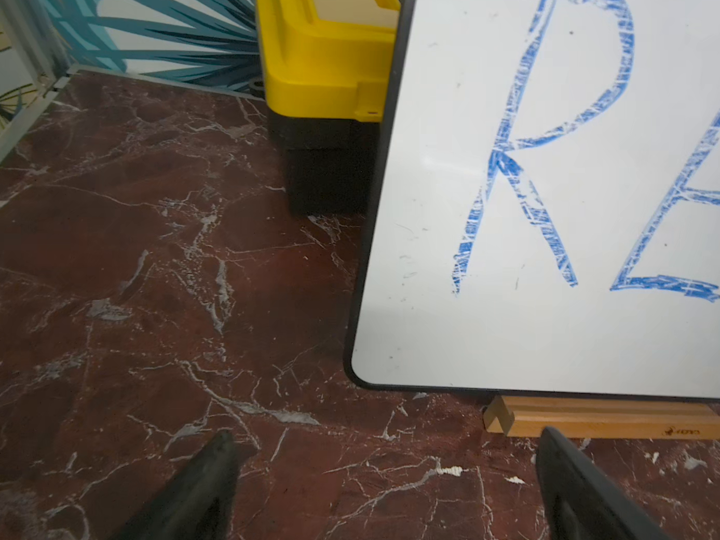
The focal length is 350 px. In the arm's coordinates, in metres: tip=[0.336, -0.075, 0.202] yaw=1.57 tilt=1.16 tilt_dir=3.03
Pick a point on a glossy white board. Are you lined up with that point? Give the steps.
Glossy white board: at (643, 176)
Going straight down, the gripper lands at: (314, 503)
Offset right in the image ≈ 0.144 m
Offset up in the image ≈ 0.129 m
Image right, in the arm's axes = (cos(yaw), sin(yaw)) = (cos(1.57), sin(1.57)) = (0.001, 1.000)
Image up, in the arm's axes = (-sin(yaw), cos(yaw)) = (-1.000, 0.001)
Move = offset right × image right + offset up × image up = 0.144 × (0.001, 1.000) + 0.129 × (-1.000, 0.001) = (-0.129, 0.144) m
Goal = tip + move = (0.336, -0.075) + (-0.129, 0.144) = (0.207, 0.069) m
Distance to move = √((-0.129)² + 0.144²) = 0.193 m
Lined up (within 0.02 m)? 0.193 ≥ 0.02, so no
